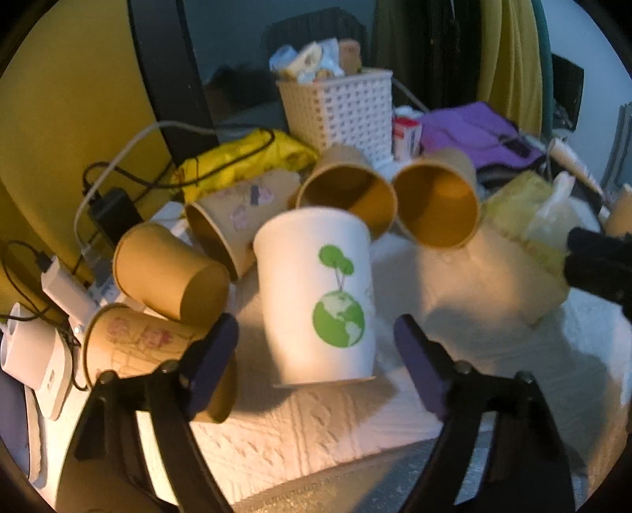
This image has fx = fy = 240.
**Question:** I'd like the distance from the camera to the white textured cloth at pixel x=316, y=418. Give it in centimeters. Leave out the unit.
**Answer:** 11.6

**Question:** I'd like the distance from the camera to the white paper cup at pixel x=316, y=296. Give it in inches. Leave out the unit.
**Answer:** 4.1

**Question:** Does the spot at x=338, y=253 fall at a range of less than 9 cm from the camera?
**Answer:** no

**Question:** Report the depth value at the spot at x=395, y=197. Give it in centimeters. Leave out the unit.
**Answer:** 15.9

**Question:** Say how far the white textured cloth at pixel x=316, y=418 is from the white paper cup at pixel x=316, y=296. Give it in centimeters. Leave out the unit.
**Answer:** 7.7

